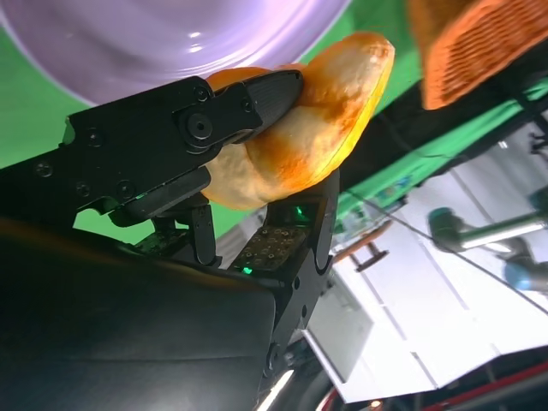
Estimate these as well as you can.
Checking the surface at (358, 233) against the surface at (517, 65), the farther from the camera turns out to be the surface at (358, 233).
From where the picture was taken, the surface at (322, 301) is about 1.3 meters away.
The surface at (521, 324) is at a depth of 1.7 meters.
The camera is separated from the surface at (455, 219) by 1.4 meters.
From the camera's viewpoint, the closer of the surface at (355, 288) and the surface at (528, 238) is the surface at (528, 238).
The surface at (517, 65) and the surface at (521, 324) are 1.6 meters apart.
